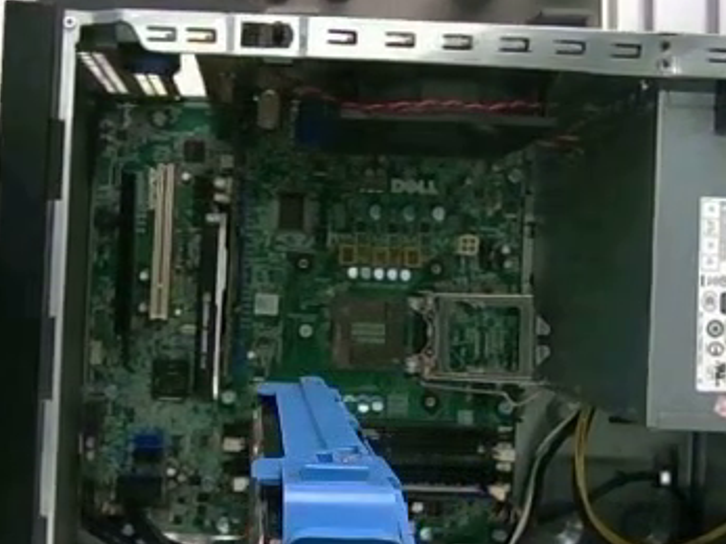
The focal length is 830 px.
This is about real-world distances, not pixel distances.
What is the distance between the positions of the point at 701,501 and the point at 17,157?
411mm

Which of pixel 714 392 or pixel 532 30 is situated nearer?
pixel 532 30

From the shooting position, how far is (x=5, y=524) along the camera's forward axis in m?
0.298

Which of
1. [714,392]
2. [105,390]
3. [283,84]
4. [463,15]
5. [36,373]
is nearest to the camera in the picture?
[36,373]

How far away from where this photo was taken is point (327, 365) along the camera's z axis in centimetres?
46.8

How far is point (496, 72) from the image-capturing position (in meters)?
0.327

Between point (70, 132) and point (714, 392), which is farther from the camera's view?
point (714, 392)

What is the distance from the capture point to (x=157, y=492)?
0.453 m

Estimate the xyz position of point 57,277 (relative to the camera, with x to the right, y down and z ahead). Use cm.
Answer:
(-11.6, 0.2, 30.5)

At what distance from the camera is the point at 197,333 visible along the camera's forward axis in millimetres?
456

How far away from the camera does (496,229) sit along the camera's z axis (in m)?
0.480

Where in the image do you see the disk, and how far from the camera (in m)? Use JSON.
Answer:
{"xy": [339, 536], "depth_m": 0.122}

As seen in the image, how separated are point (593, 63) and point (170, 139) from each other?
0.772 ft

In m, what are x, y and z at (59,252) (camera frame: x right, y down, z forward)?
(-0.115, -0.008, 0.306)

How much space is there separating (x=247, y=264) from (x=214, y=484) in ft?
0.407

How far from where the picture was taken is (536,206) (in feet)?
1.593

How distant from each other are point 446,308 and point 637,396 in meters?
0.137

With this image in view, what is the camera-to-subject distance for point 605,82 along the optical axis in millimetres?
344
